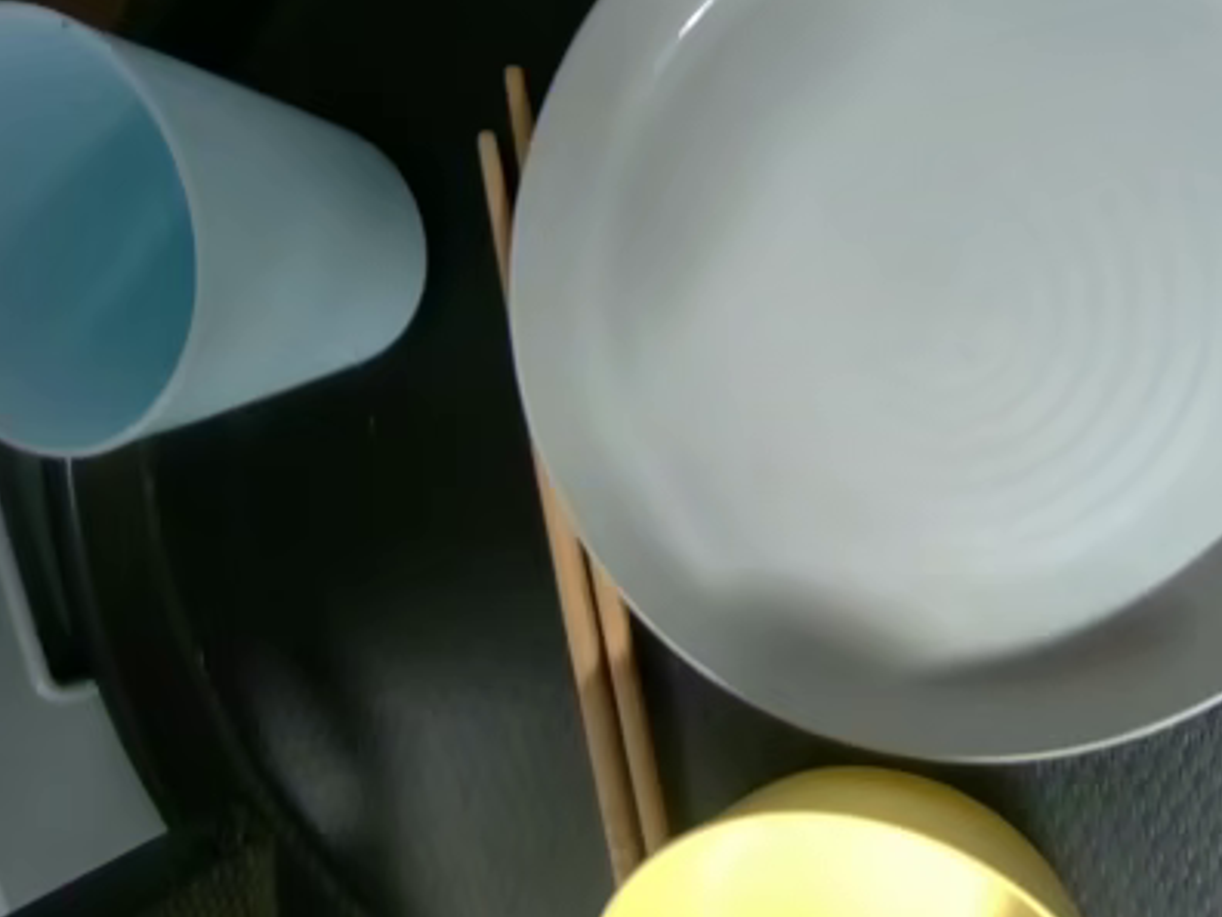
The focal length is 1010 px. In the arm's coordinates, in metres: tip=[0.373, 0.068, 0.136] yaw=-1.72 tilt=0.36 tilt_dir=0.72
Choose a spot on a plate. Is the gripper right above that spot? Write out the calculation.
Plate: at (1010, 239)
Spot straight below the gripper: (918, 537)
Gap right in the picture ≈ 0.016 m
Gap up in the picture ≈ 0.065 m
Picture right, in the arm's axes = (cos(yaw), sin(yaw)) = (cos(-1.72), sin(-1.72)) = (-0.149, -0.989)
Picture up, in the arm's axes = (-sin(yaw), cos(yaw)) = (0.989, -0.149)
Move = gap right × picture right + gap up × picture up = 0.016 × (-0.149, -0.989) + 0.065 × (0.989, -0.149) = (0.062, -0.026) m
New position = tip + move = (0.373, 0.068) + (0.062, -0.026) = (0.435, 0.042) m
Distance to move = √(0.062² + (-0.026)²) = 0.067 m
Lined up (within 0.02 m)? 0.067 ≥ 0.02, so no
